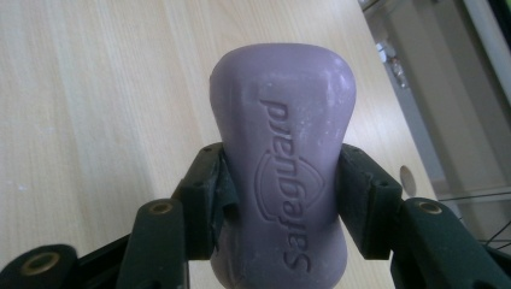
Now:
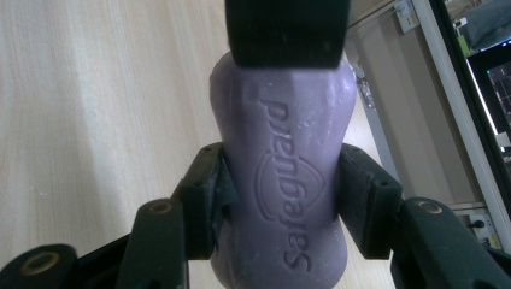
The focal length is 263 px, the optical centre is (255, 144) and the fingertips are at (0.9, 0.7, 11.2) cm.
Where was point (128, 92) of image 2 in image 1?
[115, 78]
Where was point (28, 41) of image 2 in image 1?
[3, 29]
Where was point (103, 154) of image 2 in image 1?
[88, 145]
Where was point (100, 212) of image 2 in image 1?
[86, 205]
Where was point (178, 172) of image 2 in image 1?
[175, 162]
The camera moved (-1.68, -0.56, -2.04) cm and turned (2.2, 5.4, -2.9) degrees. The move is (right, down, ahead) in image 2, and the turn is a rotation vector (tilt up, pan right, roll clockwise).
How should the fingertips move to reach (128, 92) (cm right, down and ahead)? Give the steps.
Match in image 1: (115, 78)
Lens distortion: small
Without the rotation = (115, 78) rotated by (-2.2, -5.4, 2.9) degrees = (87, 77)
Shift in x = 87 - 128 = -41 px
Pixels from centre = 87 - 255 = -168 px
Depth = (focal length * move right - pixels from centre * move ahead) / shift = (263 * (-1.68) - (-168) * (-2.04)) / (-41) = (-441.84 - 342.72) / (-41) = -784.56 / (-41) = 19.1 cm
Right of the camera = (x - centre x) * depth / focal length = (128 - 255) * 19.1 / 263 = -9.2 cm
Down from the camera = (y - centre y) * depth / focal length = (92 - 144) * 19.1 / 263 = -3.8 cm
From the fingertips = (right, down, depth) - fingertips = (-9.2, -3.8, 19.1) - (0.9, 0.7, 11.2) = (-10.1, -4.5, 7.9) cm
If I closed now, would that point be between the fingertips? no
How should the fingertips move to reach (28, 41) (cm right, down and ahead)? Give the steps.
Match in image 1: (3, 29)
Lens distortion: small
Without the rotation = (3, 29) rotated by (-2.2, -5.4, 2.9) degrees = (-37, 16)
Shift in x = -37 - 28 = -65 px
Pixels from centre = -37 - 255 = -292 px
Depth = (focal length * move right - pixels from centre * move ahead) / shift = (263 * (-1.68) - (-292) * (-2.04)) / (-65) = (-441.84 - 595.68) / (-65) = -1037.52 / (-65) = 16.0 cm
Right of the camera = (x - centre x) * depth / focal length = (28 - 255) * 16.0 / 263 = -13.8 cm
Down from the camera = (y - centre y) * depth / focal length = (41 - 144) * 16.0 / 263 = -6.3 cm
From the fingertips = (right, down, depth) - fingertips = (-13.8, -6.3, 16.0) - (0.9, 0.7, 11.2) = (-14.7, -7.0, 4.8) cm
If I closed now, would that point be between the fingertips? no
